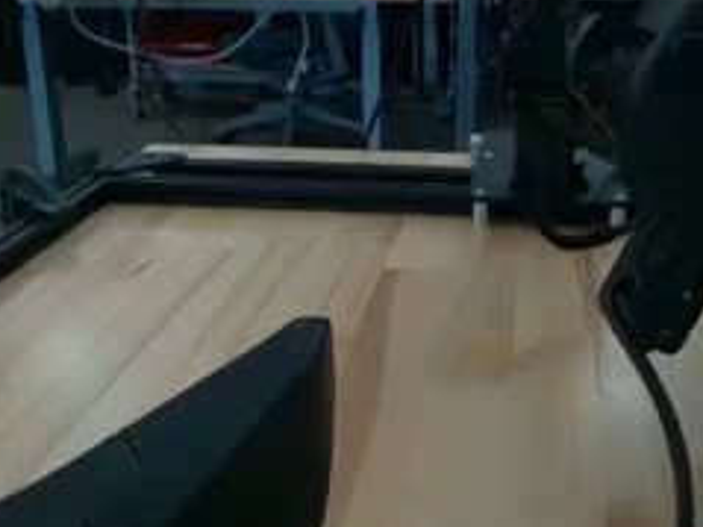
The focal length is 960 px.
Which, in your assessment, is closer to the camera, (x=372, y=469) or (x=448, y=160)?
(x=372, y=469)

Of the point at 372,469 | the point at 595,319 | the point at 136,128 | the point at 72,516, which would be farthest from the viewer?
the point at 136,128

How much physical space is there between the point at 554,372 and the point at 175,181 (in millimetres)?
425

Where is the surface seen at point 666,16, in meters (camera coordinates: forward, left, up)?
(0.343, -0.119, 0.093)

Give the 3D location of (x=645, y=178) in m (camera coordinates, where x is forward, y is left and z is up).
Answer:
(0.332, -0.106, 0.031)

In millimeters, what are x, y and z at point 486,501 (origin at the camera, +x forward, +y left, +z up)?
(413, -59, -102)

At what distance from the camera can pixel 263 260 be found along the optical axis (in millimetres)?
685

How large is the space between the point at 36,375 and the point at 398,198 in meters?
0.338

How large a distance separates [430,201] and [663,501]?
16.13 inches

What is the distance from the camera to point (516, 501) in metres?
0.411

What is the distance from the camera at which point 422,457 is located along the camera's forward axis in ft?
1.467

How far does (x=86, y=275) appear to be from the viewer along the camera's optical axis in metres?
0.673

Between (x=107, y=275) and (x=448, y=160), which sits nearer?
(x=107, y=275)

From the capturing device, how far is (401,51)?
3.550m

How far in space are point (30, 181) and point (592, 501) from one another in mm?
554

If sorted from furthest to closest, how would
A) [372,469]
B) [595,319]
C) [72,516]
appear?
1. [595,319]
2. [372,469]
3. [72,516]

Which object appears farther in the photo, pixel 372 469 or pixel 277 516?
pixel 372 469

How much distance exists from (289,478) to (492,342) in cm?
47.4

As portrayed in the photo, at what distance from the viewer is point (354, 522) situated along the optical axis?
1.329 feet

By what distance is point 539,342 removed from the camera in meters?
0.550

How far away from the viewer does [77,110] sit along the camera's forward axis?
13.437ft

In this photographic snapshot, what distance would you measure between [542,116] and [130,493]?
68.6 cm

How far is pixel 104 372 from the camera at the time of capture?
0.541m
